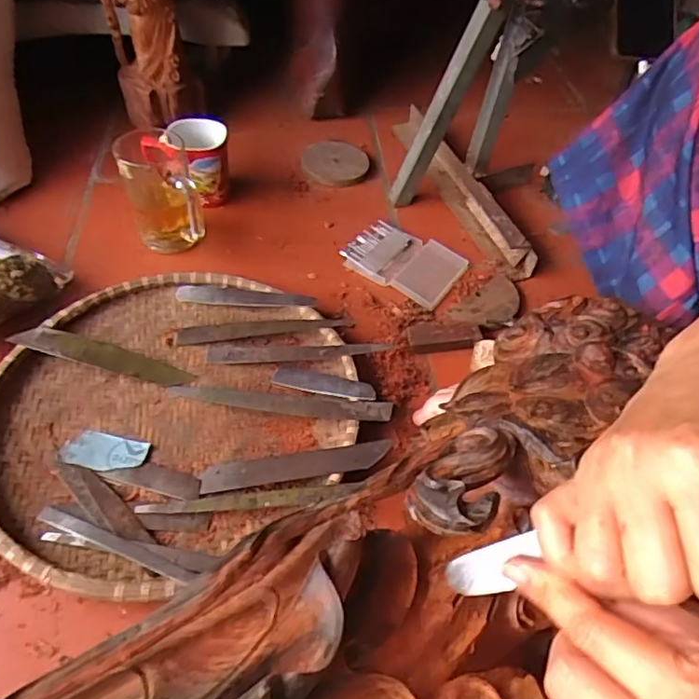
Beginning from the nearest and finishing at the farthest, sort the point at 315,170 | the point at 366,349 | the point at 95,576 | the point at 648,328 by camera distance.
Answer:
the point at 648,328, the point at 95,576, the point at 366,349, the point at 315,170

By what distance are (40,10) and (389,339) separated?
28.23 inches

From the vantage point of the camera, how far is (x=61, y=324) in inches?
23.75

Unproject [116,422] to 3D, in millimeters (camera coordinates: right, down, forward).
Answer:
(-220, 68, 554)

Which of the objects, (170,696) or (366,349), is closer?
(170,696)

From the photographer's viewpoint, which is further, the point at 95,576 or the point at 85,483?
the point at 85,483

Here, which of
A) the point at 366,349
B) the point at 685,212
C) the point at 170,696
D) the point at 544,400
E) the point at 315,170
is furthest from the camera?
the point at 315,170

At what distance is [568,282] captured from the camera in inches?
27.61

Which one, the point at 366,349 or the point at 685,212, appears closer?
the point at 685,212

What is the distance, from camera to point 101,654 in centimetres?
21.1

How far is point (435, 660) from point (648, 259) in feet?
1.126

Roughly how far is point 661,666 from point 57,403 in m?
0.537

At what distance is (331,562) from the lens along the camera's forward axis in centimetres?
24.1

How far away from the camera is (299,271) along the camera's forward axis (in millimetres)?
697

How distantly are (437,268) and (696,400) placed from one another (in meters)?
0.506

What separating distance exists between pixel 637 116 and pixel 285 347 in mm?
396

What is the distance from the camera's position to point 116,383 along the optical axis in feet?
1.897

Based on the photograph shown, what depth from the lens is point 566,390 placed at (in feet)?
1.028

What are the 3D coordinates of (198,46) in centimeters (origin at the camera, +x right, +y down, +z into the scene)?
(-24.2, -48.9, 90.1)

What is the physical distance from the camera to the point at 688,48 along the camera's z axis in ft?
1.397

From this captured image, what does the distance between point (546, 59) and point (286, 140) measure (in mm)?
389

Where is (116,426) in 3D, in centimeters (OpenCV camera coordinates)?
(-22.0, 7.2, 55.2)

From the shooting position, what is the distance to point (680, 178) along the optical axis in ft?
1.314
